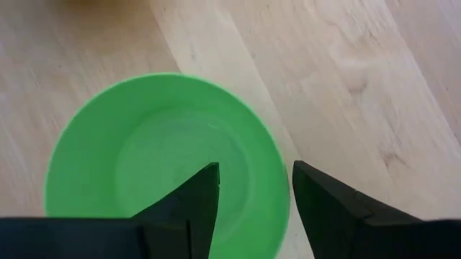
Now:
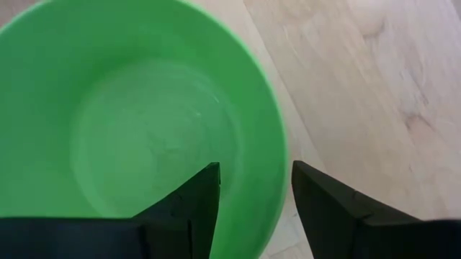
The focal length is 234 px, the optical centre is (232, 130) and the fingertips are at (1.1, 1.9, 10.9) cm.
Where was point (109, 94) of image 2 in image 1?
[145, 134]
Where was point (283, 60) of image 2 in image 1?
[285, 109]
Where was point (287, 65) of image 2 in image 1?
[288, 112]
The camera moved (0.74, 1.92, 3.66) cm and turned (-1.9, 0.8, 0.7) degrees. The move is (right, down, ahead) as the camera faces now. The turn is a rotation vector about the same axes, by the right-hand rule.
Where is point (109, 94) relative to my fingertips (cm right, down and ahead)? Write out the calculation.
Same point in image 1: (145, 134)
Lens distortion: small
Without the rotation = (145, 134) rotated by (1.9, -0.8, -0.7) degrees = (141, 127)
Parallax in y = 127 - 94 = 33 px
Pixels from centre = 127 - 130 = -3 px
Depth = (focal length · move down - pixels from centre · move ahead) / parallax = (234 · 1.92 - (-3) · 3.66) / 33 = (449.28 - (-10.98)) / 33 = 460.26 / 33 = 13.9 cm
Right of the camera = (x - centre x) · depth / focal length = (109 - 232) · 13.9 / 234 = -7.3 cm
Down from the camera = (y - centre y) · depth / focal length = (94 - 130) · 13.9 / 234 = -2.1 cm
Offset = (right, down, depth) - fingertips = (-7.3, -2.1, 13.9) - (1.1, 1.9, 10.9) = (-8.4, -4.0, 3.0) cm
Is that point where the fingertips would close? no
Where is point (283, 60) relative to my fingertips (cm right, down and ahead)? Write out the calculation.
Same point in image 1: (285, 109)
Lens distortion: small
Without the rotation = (285, 109) rotated by (1.9, -0.8, -0.7) degrees = (281, 101)
Parallax in y = 101 - 60 = 41 px
Pixels from centre = 101 - 130 = -29 px
Depth = (focal length · move down - pixels from centre · move ahead) / parallax = (234 · 1.92 - (-29) · 3.66) / 41 = (449.28 - (-106.14)) / 41 = 555.42 / 41 = 13.5 cm
Right of the camera = (x - centre x) · depth / focal length = (283 - 232) · 13.5 / 234 = 2.9 cm
Down from the camera = (y - centre y) · depth / focal length = (60 - 130) · 13.5 / 234 = -4.0 cm
Offset = (right, down, depth) - fingertips = (2.9, -4.0, 13.5) - (1.1, 1.9, 10.9) = (1.8, -5.9, 2.6) cm
Is that point where the fingertips would close? no
